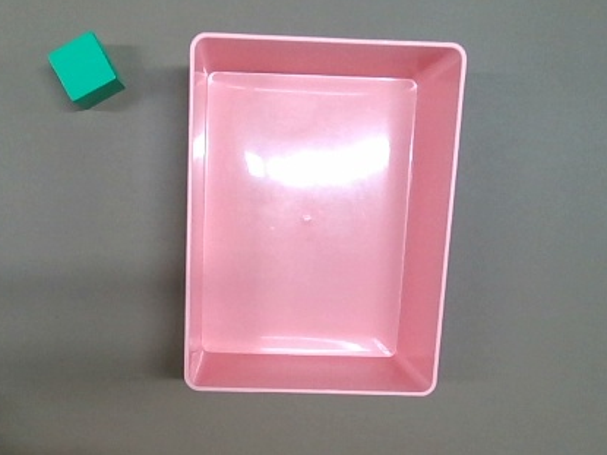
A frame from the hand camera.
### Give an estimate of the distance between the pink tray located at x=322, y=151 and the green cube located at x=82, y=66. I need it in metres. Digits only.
0.252

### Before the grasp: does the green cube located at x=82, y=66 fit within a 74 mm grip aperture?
Yep.

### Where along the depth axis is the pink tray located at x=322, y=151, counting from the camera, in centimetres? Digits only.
59.5

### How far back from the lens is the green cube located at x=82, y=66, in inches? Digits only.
20.9

